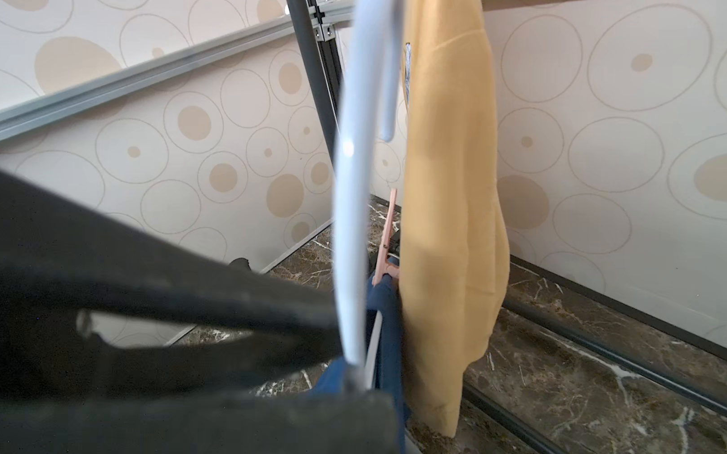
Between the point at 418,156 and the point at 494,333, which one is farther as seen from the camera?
the point at 494,333

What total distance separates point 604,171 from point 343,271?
0.520m

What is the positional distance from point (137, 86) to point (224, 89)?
0.147m

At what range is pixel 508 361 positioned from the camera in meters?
0.452

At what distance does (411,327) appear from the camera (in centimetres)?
16.4

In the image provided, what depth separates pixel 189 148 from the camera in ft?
1.875

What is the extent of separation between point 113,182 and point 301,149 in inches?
14.88

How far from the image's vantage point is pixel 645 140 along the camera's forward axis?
0.391 metres

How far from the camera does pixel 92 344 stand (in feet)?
0.219

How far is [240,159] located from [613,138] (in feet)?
2.103

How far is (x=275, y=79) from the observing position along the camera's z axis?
2.113 ft

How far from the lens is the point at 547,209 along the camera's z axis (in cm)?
53.3

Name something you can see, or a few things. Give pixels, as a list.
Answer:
- pale blue wire hanger (352, 202)

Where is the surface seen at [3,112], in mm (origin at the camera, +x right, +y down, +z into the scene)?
(-478, -141, 389)

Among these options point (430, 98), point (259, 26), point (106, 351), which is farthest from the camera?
point (259, 26)

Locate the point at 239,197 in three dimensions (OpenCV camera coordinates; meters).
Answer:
(-0.278, -0.060, 0.671)

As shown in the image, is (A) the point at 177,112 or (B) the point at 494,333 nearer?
(B) the point at 494,333

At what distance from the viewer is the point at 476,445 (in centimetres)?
7.9
